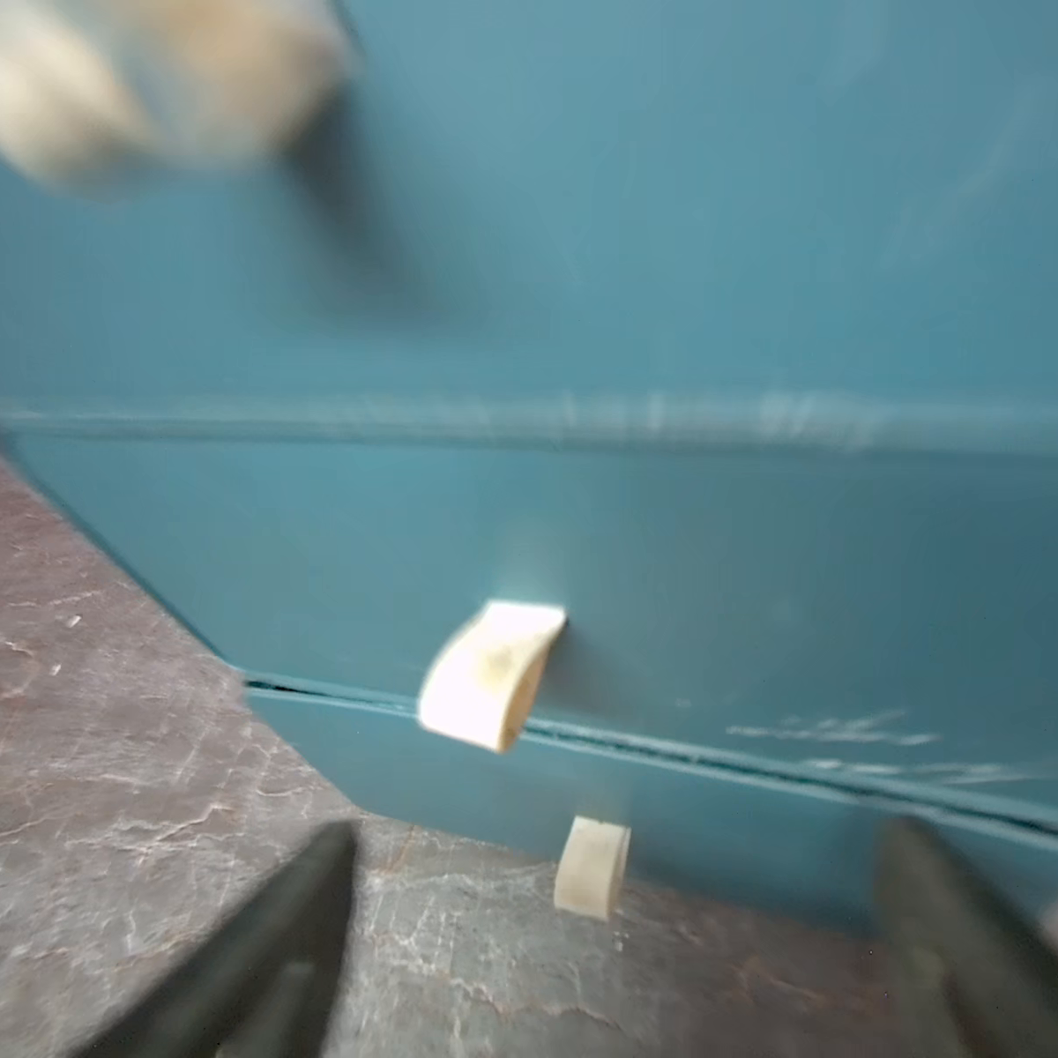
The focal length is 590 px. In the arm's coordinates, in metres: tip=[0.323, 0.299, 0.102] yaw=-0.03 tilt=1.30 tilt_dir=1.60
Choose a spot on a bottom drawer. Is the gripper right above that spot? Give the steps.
Bottom drawer: at (751, 839)
Where the gripper would land: (681, 994)
Gap right in the picture ≈ 0.023 m
Gap up in the picture ≈ 0.017 m
Picture right, in the arm's axes = (cos(yaw), sin(yaw)) = (cos(-0.03), sin(-0.03)) = (1.000, -0.030)
Picture up, in the arm's axes = (-sin(yaw), cos(yaw)) = (0.030, 1.000)
Move = gap right × picture right + gap up × picture up = 0.023 × (1.000, -0.030) + 0.017 × (0.030, 1.000) = (0.024, 0.016) m
Target = tip + move = (0.323, 0.299) + (0.024, 0.016) = (0.347, 0.315) m
Distance to move = √(0.024² + 0.016²) = 0.029 m
Lined up (within 0.02 m)? 0.029 ≥ 0.02, so no
